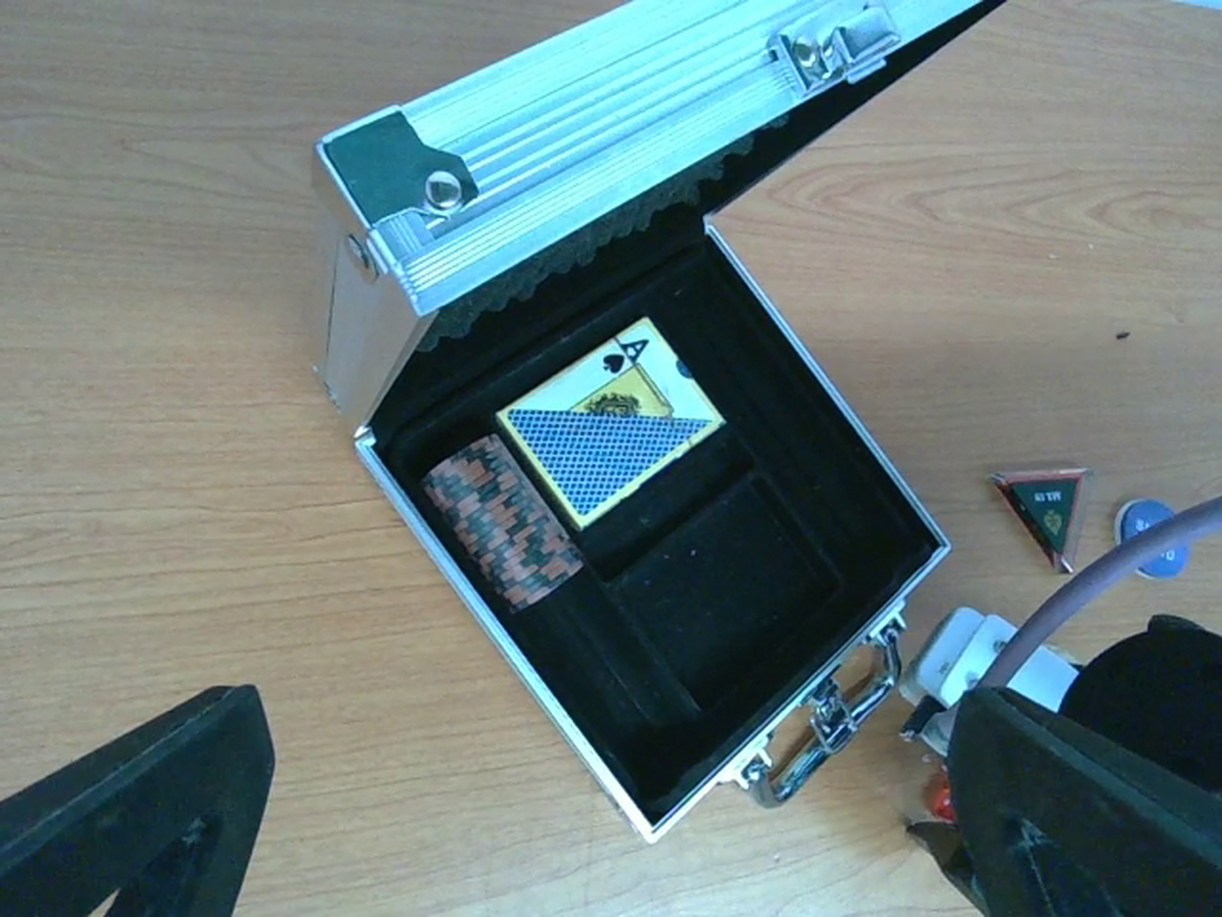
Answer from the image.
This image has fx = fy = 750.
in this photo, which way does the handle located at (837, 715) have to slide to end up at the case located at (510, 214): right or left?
left
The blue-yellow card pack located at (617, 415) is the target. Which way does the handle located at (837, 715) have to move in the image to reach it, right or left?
left
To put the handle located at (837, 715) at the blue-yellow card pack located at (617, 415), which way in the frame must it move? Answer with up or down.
up
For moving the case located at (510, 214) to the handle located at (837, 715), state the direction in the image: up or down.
down
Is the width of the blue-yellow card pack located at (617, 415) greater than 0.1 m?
no
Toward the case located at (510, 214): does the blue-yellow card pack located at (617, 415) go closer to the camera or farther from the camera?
closer
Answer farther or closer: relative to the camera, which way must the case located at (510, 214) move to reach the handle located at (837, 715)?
farther
